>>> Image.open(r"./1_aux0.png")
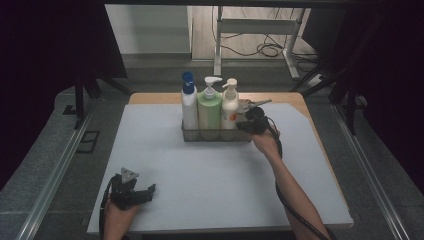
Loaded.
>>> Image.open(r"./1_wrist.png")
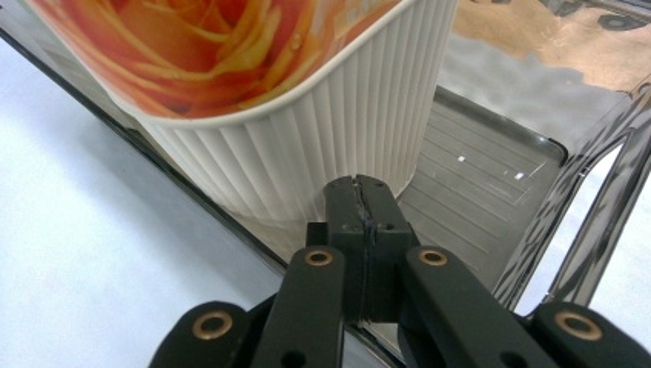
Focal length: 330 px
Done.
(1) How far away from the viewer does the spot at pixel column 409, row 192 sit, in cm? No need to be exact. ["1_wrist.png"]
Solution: Approx. 18 centimeters.
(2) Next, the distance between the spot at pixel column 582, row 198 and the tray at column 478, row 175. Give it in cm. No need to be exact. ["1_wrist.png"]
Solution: Approx. 5 centimeters.
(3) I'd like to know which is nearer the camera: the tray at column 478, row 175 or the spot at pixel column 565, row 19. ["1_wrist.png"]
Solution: The spot at pixel column 565, row 19.
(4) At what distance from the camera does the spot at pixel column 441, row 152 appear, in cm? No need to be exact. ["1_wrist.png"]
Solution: Approx. 19 centimeters.
